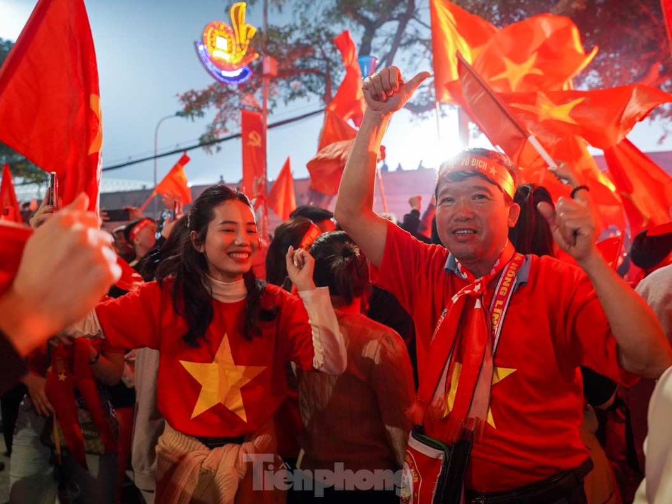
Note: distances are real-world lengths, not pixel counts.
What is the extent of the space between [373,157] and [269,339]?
101 centimetres

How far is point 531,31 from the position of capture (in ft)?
15.6

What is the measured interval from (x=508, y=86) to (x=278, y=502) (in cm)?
378

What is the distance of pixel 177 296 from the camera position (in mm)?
2666

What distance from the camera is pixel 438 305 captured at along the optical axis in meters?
2.29

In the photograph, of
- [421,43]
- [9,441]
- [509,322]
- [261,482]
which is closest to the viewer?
[509,322]

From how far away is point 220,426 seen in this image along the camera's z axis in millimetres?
2470

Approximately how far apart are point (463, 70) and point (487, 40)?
149 centimetres

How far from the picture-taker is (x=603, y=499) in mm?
2375

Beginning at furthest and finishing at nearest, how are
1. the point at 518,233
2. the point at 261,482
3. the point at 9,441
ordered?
the point at 9,441, the point at 518,233, the point at 261,482

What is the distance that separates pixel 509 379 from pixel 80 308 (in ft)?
4.86

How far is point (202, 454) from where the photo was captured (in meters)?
2.40

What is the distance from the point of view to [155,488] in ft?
8.42

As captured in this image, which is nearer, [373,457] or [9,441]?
[373,457]

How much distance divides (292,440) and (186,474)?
36.4 inches

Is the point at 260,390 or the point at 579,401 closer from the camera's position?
the point at 579,401

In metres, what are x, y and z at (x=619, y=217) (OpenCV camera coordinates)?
(3.49, -0.42, 6.82)

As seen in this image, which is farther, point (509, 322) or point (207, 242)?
point (207, 242)

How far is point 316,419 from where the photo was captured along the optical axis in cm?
287

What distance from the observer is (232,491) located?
235 centimetres

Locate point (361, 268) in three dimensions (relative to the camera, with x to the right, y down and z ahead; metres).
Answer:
(0.14, 0.09, 3.03)

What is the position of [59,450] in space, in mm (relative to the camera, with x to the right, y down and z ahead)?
(-1589, 1139, 3135)

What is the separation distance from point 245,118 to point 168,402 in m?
6.17
